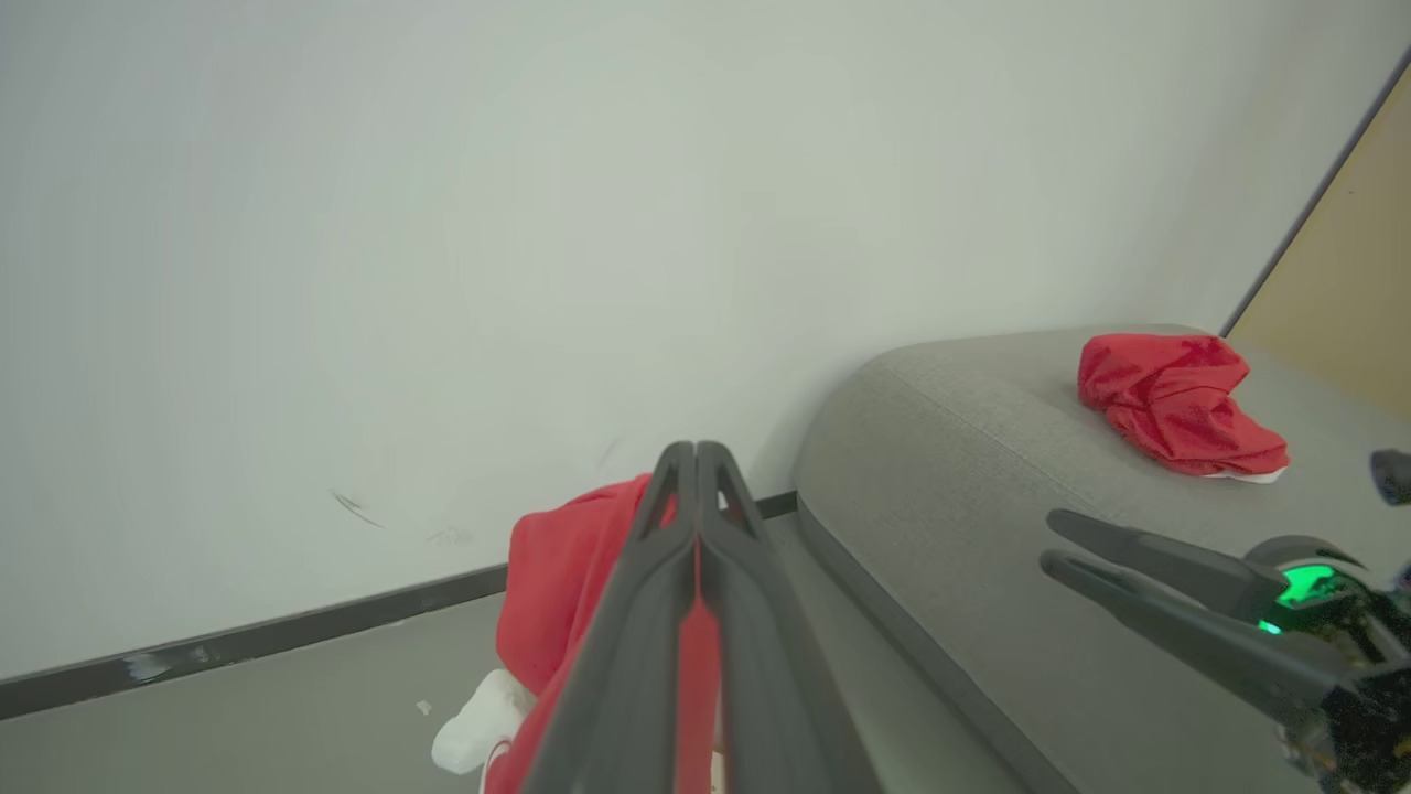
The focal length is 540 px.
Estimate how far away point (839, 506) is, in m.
0.67
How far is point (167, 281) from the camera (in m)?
0.33
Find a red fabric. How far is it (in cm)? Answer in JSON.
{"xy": [1159, 382], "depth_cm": 46.6}
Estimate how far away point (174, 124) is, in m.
0.29
